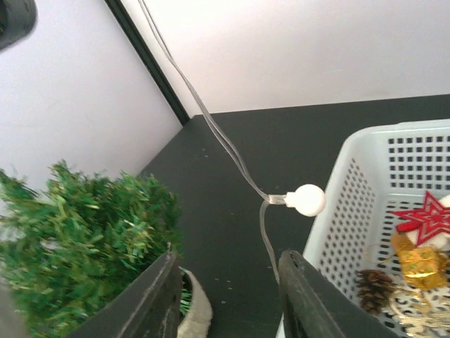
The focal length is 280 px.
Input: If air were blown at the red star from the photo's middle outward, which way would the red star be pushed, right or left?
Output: right
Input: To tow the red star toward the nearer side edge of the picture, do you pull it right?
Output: yes
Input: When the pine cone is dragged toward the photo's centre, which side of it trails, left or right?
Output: right
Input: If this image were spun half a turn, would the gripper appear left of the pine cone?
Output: no
